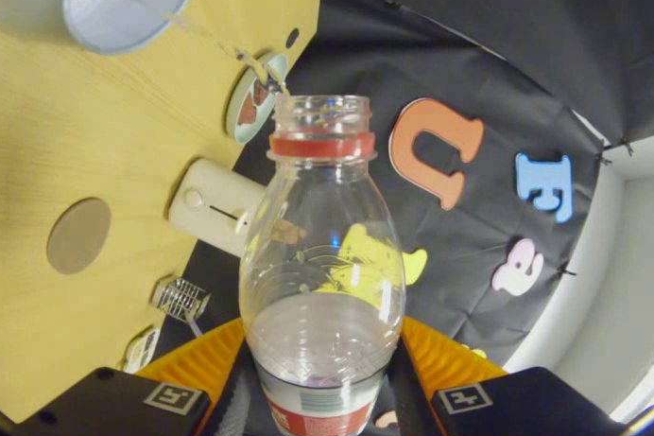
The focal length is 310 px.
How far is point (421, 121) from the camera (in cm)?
85.2
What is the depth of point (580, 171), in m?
1.00
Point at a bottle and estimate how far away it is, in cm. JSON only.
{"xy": [322, 266], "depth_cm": 9.1}
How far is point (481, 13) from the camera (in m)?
0.68
